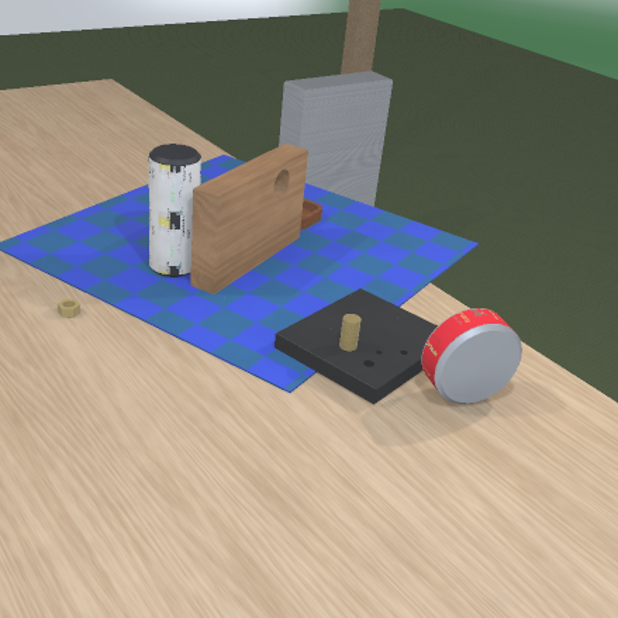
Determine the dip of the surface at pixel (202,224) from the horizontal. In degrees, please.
around 90 deg
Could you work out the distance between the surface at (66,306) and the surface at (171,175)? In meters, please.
around 0.167 m
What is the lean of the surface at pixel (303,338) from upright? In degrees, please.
around 89 deg
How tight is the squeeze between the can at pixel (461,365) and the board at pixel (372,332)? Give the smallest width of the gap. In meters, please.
around 0.014 m
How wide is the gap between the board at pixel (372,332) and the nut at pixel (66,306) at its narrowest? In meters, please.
around 0.198 m
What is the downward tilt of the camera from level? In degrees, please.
around 31 deg
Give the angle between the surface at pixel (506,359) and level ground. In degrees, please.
around 90 deg
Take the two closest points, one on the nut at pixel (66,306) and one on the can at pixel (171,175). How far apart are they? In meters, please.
around 0.102 m
